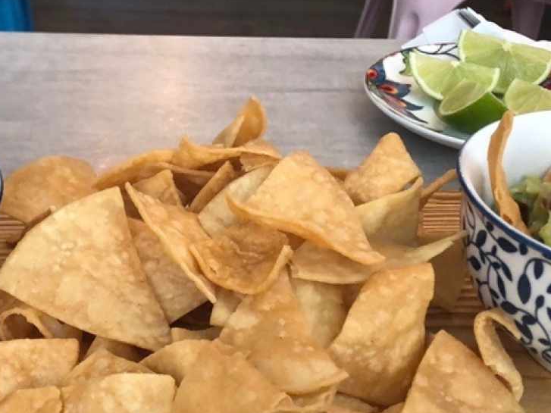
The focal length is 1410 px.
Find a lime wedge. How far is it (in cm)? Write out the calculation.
Pixel: (506, 58)
Opposite edges: (458, 44), (550, 71)
Size in the image = √((550 - 458)² + (71 - 44)²) = 96 px
True size ≈ 5.0 cm
Distance from the camera = focal length × true size / size in the image = 1410 × 5.0 / 96 = 73.4 cm
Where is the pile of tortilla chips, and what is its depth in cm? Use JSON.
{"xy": [230, 351], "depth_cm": 51.7}
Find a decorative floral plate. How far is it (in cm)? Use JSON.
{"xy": [422, 107], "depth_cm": 69.9}
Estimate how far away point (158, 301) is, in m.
0.55
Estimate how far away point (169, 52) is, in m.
0.79
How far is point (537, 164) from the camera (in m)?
0.59
